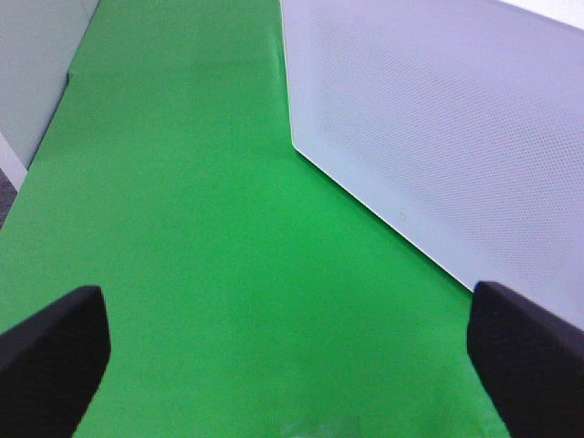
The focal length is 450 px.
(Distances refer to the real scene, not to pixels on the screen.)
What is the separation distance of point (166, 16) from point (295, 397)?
75.5 cm

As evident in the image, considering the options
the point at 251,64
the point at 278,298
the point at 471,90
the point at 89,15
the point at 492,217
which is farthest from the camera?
the point at 89,15

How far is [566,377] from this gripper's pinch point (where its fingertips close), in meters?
0.063

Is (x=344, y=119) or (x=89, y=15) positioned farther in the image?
(x=89, y=15)

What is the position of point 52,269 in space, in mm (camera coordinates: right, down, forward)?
(-244, 72, 467)

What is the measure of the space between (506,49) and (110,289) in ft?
1.289

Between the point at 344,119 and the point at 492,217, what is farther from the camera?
the point at 344,119

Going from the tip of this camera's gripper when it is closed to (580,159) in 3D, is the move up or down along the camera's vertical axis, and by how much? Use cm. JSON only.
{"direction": "up", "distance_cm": 5.5}

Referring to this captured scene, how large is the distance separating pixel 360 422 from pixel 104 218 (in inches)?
13.62

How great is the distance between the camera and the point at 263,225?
19.15 inches

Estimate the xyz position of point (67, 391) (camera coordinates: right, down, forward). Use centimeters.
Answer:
(-4.9, 4.2, 10.0)

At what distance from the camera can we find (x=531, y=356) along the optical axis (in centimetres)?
9.5

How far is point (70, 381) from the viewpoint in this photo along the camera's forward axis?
101 millimetres

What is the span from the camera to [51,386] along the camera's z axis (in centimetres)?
9.4

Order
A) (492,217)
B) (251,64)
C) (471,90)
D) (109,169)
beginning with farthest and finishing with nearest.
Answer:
(251,64), (109,169), (492,217), (471,90)

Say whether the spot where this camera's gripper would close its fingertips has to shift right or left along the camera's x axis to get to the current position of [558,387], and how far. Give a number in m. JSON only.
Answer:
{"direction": "right", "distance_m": 0.051}

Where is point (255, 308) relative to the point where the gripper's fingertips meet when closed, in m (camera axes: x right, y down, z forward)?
(-0.032, 0.070, 0.296)

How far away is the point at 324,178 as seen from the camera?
53.0 cm

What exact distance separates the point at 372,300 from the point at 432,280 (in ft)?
0.197

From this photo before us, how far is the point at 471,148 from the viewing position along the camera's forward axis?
32.5 cm

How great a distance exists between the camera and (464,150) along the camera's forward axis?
0.331 meters

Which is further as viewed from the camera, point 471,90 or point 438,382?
point 438,382

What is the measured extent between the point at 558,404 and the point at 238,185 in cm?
46.3

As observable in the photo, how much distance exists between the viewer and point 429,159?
0.366 meters

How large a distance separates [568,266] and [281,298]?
0.231 m

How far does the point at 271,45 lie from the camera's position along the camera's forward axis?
0.760 m

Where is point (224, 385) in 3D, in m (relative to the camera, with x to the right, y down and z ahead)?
(-0.054, 0.152, 0.370)
